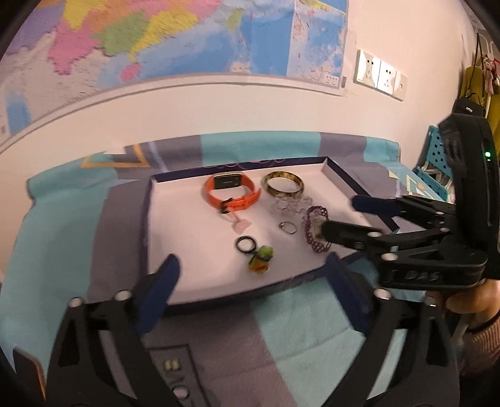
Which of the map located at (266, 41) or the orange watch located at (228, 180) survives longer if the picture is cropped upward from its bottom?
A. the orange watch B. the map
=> B.
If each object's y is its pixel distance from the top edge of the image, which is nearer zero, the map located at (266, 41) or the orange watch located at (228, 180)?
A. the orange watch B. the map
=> B.
